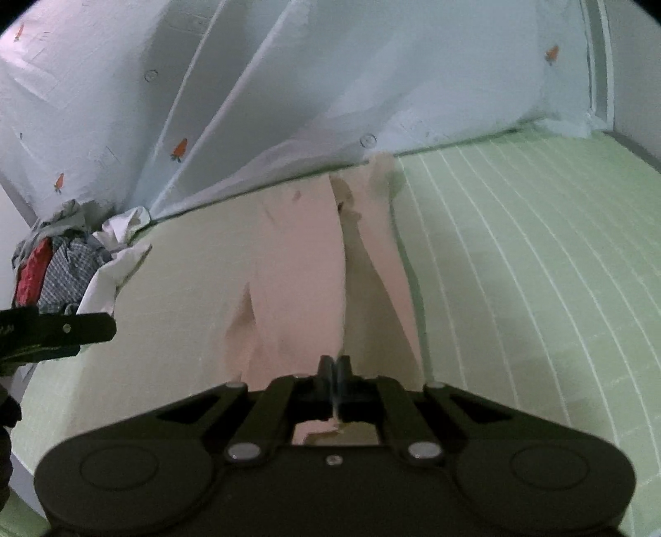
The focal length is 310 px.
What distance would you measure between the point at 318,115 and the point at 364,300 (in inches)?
15.30

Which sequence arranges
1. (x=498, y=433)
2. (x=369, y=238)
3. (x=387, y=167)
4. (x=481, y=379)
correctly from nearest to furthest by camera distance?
1. (x=498, y=433)
2. (x=481, y=379)
3. (x=369, y=238)
4. (x=387, y=167)

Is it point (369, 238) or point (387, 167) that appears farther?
point (387, 167)

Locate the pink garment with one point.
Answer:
(298,256)

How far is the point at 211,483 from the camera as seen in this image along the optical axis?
0.143 ft

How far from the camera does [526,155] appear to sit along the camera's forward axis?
1.341ft

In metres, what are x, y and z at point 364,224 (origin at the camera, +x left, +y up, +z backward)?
(-0.036, 0.076, -0.384)

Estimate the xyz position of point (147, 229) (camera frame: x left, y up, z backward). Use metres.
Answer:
(0.513, 0.149, -0.706)

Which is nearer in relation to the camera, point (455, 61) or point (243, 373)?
point (243, 373)

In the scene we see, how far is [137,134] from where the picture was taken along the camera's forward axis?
0.532 metres

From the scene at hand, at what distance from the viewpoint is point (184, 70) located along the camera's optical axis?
43.9 cm

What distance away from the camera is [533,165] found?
1.264 ft

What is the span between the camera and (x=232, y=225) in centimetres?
53.0

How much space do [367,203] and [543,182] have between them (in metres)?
0.267

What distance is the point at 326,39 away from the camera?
1.275ft

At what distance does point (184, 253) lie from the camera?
520 mm

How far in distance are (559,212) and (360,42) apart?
1.327 feet

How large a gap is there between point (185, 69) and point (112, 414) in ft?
2.009
